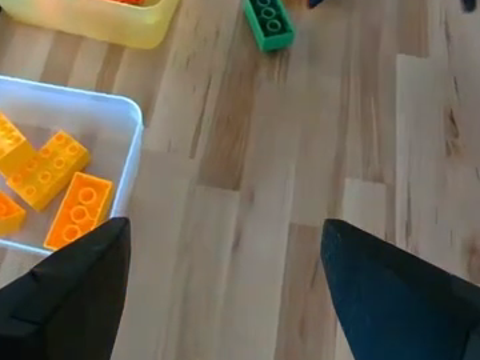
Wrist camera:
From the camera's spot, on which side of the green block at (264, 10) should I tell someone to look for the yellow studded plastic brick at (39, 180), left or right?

left

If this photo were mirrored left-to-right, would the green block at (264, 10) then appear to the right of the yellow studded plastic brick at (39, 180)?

no

